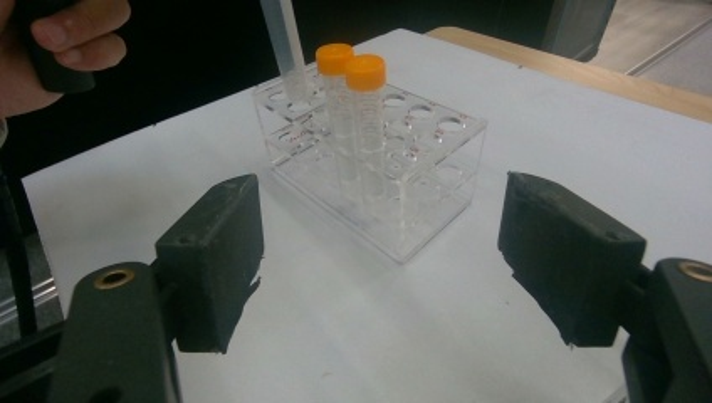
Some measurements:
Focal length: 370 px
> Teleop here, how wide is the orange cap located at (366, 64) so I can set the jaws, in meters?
About 0.019 meters
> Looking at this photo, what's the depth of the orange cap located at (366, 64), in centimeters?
About 18.4 centimeters
